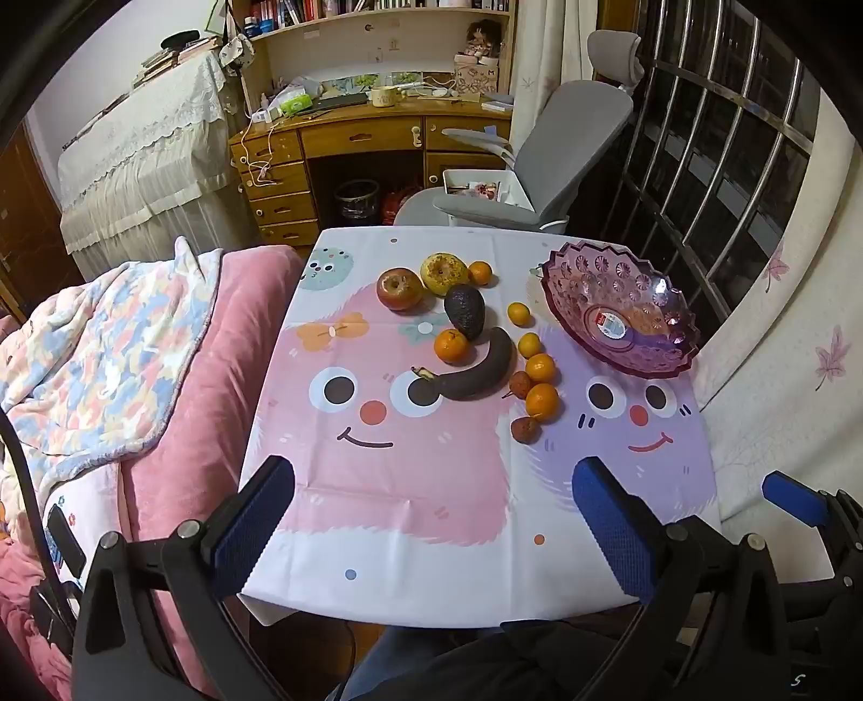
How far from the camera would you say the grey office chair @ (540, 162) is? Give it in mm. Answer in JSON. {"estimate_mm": 767}
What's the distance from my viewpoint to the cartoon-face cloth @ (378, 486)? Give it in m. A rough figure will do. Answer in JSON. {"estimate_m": 0.36}
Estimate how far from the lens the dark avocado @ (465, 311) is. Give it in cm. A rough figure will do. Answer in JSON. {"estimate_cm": 44}
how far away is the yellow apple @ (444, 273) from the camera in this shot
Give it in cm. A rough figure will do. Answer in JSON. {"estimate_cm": 48}
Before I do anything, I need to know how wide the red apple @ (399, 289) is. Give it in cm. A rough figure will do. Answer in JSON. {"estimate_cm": 7}
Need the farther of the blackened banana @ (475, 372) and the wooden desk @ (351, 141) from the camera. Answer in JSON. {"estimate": "wooden desk"}
